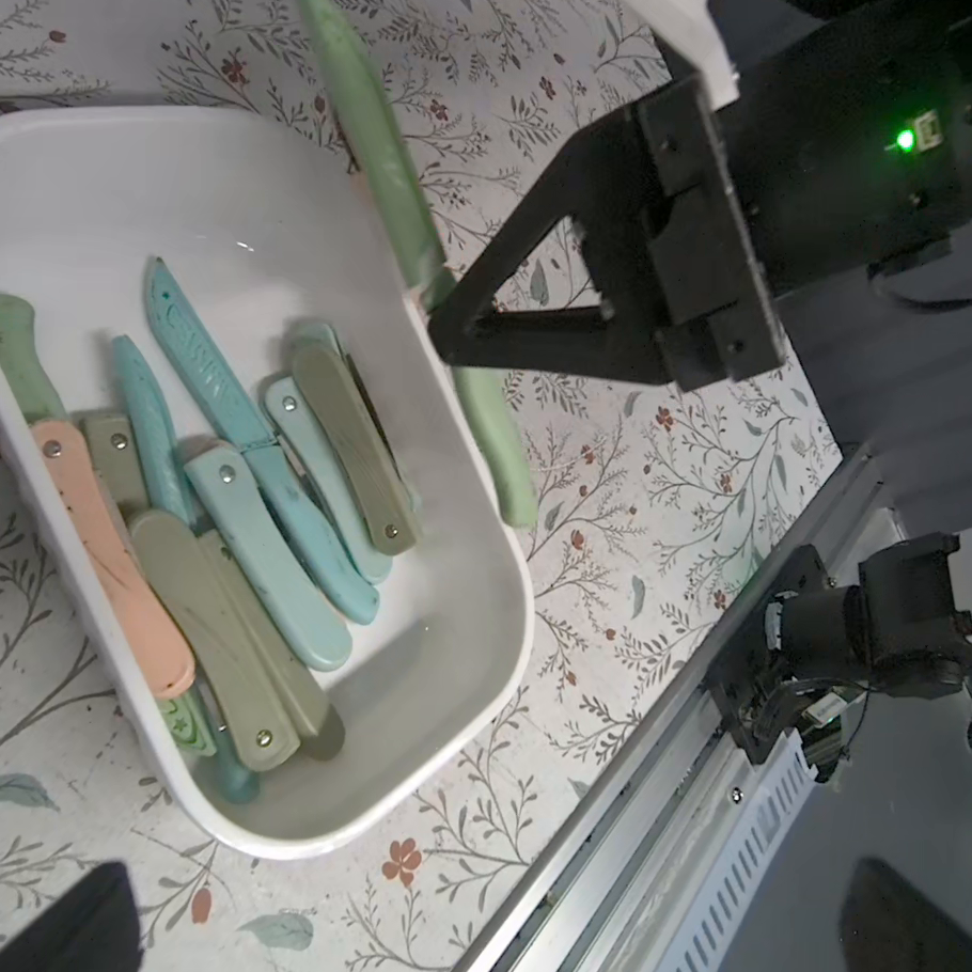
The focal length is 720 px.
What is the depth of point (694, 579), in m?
0.503
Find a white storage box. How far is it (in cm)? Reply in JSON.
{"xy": [63, 192], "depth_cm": 26.4}
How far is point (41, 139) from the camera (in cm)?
23.4
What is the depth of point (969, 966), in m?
0.074
